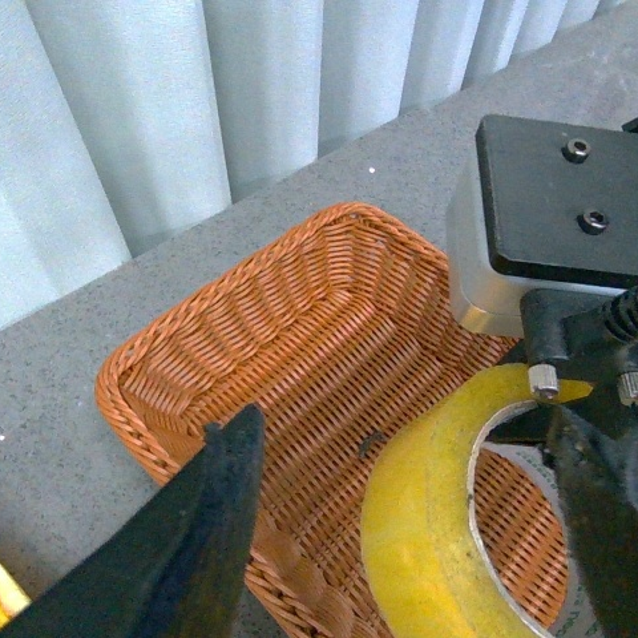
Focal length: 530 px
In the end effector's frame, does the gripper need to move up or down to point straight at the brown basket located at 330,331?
down
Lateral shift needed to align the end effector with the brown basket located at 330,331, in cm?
left: 2.4
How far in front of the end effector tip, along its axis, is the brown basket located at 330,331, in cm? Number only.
27.6
